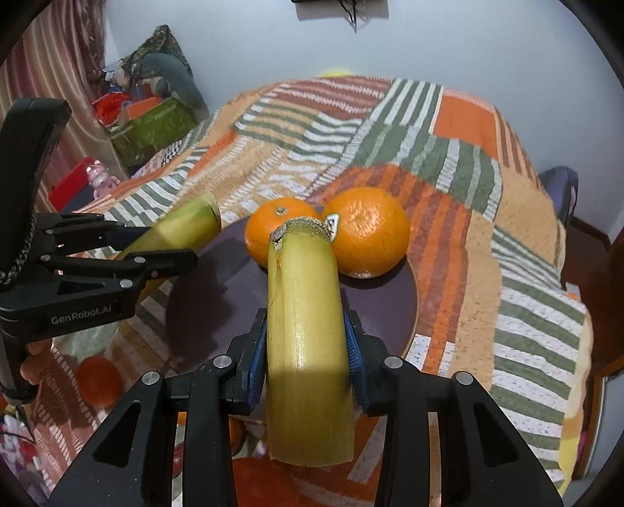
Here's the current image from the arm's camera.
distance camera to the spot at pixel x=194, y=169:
0.30 metres.
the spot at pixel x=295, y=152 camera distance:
0.33 metres.
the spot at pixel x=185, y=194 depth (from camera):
0.27 metres.
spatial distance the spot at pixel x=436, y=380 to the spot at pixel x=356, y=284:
0.12 metres.
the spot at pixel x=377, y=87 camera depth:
0.37 metres.
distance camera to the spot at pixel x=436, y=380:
0.07 metres.
